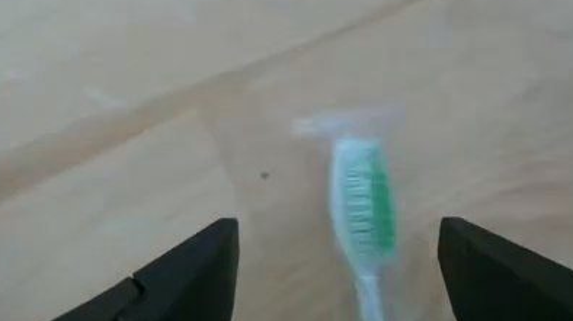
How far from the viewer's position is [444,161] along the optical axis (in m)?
0.13

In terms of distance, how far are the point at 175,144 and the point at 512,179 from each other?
0.09 m

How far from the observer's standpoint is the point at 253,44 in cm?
13.7

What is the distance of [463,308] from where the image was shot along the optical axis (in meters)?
0.09

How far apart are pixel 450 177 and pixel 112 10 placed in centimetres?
10.9

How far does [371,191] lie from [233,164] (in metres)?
0.04

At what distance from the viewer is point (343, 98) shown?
13.3 centimetres

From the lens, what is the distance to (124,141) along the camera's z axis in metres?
0.13

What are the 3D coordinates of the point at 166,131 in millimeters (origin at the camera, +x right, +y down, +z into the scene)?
(-34, -8, 134)

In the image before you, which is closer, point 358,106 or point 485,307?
point 485,307

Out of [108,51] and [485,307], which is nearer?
[485,307]

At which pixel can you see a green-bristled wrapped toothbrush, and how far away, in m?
[362, 212], 0.125 m

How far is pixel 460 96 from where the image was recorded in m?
0.13

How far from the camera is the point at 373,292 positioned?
12.4 centimetres

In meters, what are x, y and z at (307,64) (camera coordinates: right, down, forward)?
(0.006, -0.028, 0.135)

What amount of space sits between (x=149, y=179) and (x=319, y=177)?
0.155 feet

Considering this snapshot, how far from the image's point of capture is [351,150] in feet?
0.42
